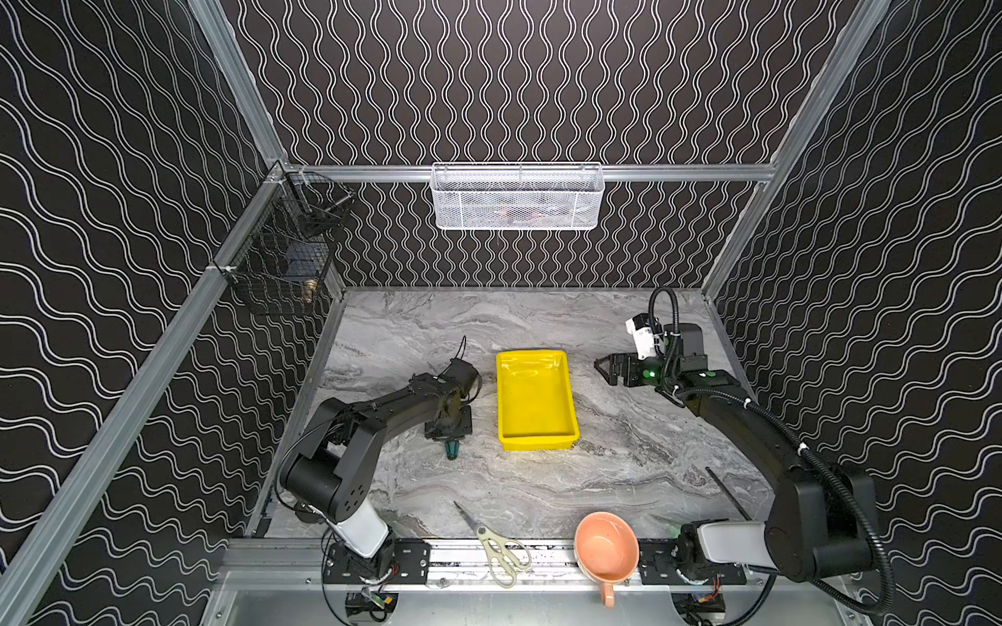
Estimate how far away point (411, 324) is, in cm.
114.4
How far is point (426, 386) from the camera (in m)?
0.66
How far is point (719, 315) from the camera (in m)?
1.23
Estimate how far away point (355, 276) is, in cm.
122.4
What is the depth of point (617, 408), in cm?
97.6
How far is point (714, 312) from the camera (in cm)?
124.6
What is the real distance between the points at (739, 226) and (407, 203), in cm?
91.1
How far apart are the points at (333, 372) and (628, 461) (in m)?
0.78
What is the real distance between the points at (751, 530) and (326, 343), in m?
1.06
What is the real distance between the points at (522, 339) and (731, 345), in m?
0.62
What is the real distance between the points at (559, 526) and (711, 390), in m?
0.42
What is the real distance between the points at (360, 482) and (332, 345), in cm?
70.6
